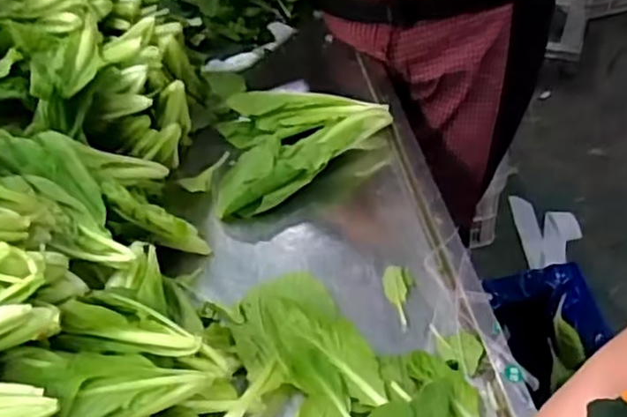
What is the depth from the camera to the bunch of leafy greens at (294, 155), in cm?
73.3
